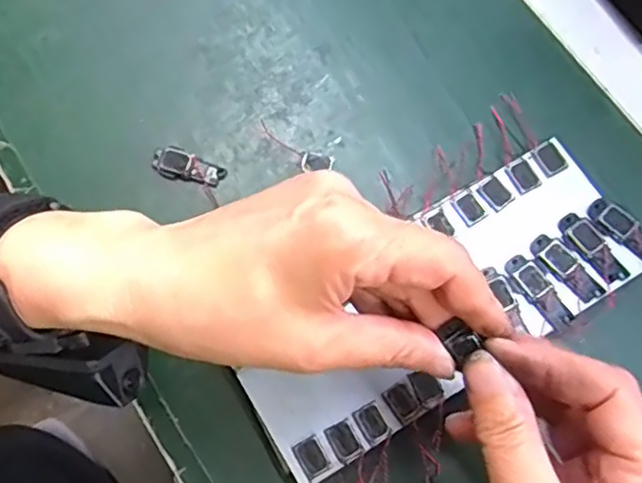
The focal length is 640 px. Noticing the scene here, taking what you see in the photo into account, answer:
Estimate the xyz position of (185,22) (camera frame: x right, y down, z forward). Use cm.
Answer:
(-7.9, -12.8, 37.1)

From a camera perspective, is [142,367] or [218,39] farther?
[218,39]

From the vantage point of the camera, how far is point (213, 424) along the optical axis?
315 millimetres

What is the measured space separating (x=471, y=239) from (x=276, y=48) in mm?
156

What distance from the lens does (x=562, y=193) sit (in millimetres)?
323

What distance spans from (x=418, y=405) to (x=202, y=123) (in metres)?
0.189

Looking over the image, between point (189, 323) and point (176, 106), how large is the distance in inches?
6.97

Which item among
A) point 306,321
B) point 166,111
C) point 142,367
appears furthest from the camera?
point 166,111

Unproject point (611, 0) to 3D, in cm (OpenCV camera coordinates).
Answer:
(16.8, -13.9, 36.7)

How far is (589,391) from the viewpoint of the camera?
219 millimetres

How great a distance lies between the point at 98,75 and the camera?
364mm

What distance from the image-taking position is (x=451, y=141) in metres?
0.343

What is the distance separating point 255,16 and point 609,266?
0.778 ft

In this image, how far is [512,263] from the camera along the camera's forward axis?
312 mm

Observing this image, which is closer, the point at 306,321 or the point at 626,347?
the point at 306,321

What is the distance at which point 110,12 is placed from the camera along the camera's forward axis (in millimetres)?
373

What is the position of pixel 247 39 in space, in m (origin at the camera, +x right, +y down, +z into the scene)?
(-0.042, -0.116, 0.366)

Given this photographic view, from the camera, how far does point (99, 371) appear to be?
10.29 inches

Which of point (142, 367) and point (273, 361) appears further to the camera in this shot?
point (142, 367)

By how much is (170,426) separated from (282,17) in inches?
9.22

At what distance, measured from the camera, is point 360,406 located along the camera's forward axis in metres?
0.299

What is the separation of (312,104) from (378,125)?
39mm

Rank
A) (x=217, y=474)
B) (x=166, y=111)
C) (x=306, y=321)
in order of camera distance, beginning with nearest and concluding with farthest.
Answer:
(x=306, y=321) < (x=217, y=474) < (x=166, y=111)
